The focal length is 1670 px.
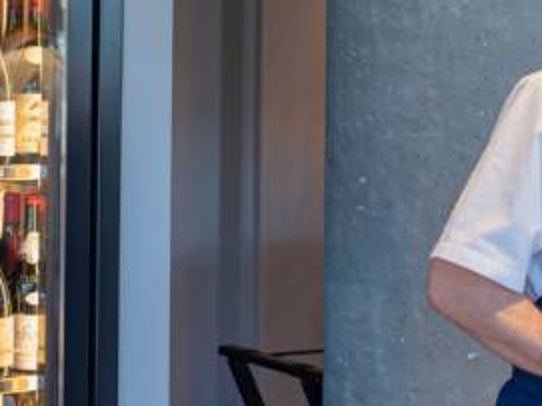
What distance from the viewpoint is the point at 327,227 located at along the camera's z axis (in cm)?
348

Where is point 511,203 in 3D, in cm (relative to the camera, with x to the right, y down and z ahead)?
(31, 0, 215)

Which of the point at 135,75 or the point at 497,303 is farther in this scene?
the point at 135,75

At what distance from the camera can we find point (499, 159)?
220 cm

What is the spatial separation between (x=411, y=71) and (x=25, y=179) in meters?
0.78

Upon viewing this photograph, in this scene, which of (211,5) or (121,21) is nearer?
(121,21)

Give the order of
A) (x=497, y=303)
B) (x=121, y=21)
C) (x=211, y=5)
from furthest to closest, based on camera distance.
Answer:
(x=211, y=5)
(x=121, y=21)
(x=497, y=303)

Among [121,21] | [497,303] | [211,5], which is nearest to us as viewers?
[497,303]

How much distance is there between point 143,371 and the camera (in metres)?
3.03

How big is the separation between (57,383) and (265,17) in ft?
16.8

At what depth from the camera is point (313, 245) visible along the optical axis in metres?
8.34

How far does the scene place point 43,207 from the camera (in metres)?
3.02

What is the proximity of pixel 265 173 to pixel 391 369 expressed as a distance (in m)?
4.78

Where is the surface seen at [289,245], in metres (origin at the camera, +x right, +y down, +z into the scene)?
(0.09, 0.21, 8.20)

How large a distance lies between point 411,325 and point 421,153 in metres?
0.34

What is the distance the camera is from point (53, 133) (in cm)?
301

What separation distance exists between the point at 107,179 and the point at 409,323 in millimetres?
686

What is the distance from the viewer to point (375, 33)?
3.30 meters

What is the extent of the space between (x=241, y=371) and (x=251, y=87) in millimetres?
3955

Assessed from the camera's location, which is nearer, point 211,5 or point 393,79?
point 393,79

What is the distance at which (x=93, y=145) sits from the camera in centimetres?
297

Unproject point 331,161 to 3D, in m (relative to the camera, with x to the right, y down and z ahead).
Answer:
(0.12, -0.09, 3.44)

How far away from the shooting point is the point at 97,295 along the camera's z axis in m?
2.96
